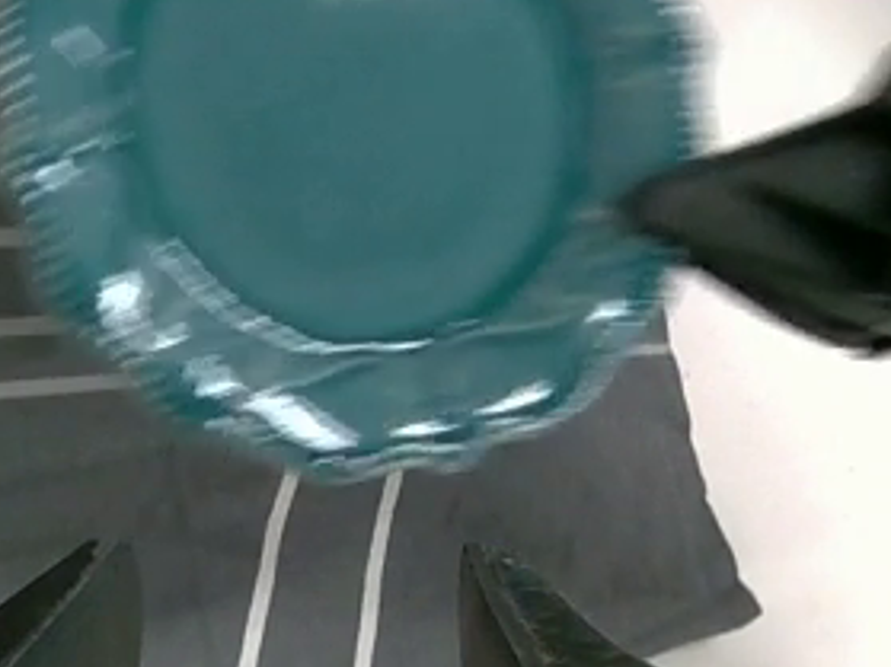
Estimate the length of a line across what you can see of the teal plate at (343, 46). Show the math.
True size ≈ 19.5 cm
Edge pixels: (1, 128), (690, 60)
Size in pixels = √((690 − 1)² + (128 − 60)²) = 692 px
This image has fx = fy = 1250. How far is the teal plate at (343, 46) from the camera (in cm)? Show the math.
Depth = focal length × true size ÷ size in pixels = 1250 × 19.5 ÷ 692 = 35.2 cm
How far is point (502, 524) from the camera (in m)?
0.517
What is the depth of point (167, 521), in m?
0.441
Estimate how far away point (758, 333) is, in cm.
63.1
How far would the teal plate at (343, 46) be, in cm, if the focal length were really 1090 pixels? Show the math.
Depth = focal length × true size ÷ size in pixels = 1090 × 19.5 ÷ 692 = 30.7 cm
